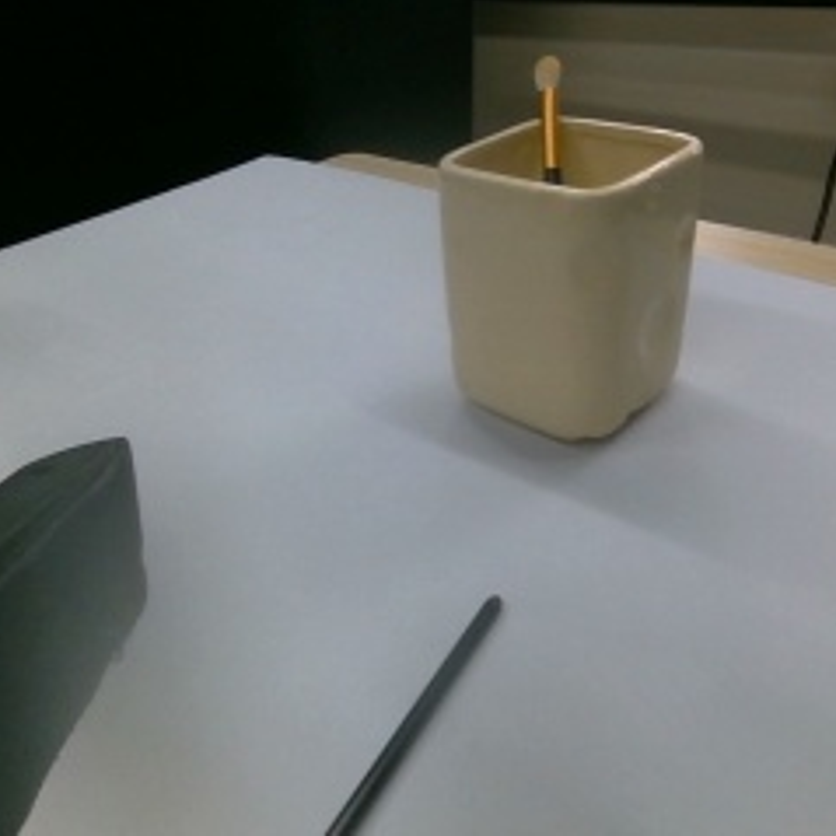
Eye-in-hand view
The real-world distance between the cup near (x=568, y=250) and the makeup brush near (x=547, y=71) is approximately 4.3 inches.
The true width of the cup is 3.8 inches.
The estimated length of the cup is 5.5 inches.
